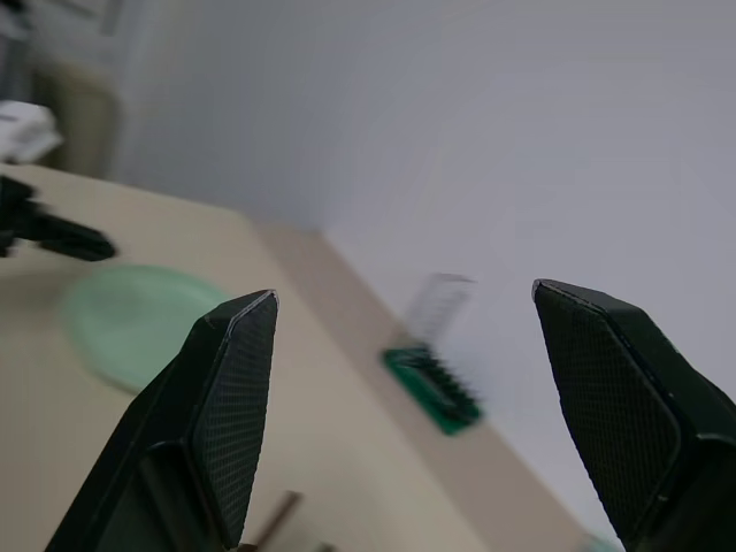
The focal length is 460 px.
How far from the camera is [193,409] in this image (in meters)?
0.06

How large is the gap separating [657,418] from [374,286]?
2.487 feet

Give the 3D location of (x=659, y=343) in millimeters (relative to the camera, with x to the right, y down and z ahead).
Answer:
(45, 10, 69)

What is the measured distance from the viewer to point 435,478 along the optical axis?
534 mm

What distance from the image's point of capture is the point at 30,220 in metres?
0.37

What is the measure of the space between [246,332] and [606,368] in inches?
2.38

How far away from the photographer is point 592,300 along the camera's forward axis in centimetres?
8.1

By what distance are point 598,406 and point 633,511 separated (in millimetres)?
16

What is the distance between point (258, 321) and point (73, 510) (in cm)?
4.1

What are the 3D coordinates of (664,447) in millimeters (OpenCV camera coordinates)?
(41, 23, 61)

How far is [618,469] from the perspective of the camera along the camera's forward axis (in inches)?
2.77

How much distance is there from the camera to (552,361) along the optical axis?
96 mm

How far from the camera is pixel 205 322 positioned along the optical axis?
76 mm

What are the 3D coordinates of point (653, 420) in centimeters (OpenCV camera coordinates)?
(4.0, 2.0, 6.2)

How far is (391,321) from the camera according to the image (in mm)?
792

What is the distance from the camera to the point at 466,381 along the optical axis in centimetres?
69.2

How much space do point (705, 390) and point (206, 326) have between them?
7.5 cm

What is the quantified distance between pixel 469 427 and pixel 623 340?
649 millimetres
